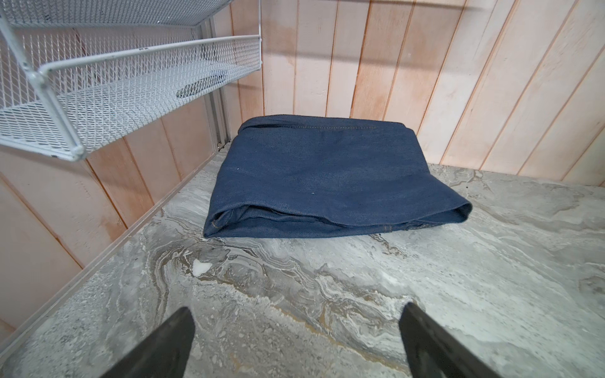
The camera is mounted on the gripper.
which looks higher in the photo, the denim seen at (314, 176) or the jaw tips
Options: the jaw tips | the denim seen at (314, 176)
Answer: the denim seen at (314, 176)
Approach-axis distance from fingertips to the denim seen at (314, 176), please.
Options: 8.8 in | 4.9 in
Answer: 8.8 in
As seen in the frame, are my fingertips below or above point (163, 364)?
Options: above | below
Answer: above
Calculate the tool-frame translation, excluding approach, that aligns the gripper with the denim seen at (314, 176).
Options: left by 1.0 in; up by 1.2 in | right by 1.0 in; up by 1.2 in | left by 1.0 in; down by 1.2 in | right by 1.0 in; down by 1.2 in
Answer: right by 1.0 in; down by 1.2 in
